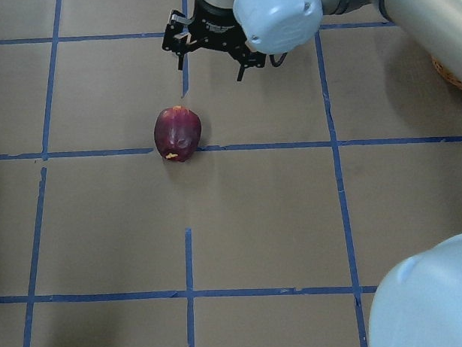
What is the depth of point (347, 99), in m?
0.91
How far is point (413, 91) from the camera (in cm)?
90.6
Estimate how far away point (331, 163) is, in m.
0.86
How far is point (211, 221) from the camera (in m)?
0.83
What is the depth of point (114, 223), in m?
0.84
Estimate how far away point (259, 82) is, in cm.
93.5
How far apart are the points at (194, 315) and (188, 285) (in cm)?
4.5
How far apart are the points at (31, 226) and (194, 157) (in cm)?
28.4
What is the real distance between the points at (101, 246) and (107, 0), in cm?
49.3
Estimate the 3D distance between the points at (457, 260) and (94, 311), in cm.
62.7
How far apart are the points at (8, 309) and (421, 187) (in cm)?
67.0
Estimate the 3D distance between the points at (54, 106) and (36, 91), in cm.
4.6
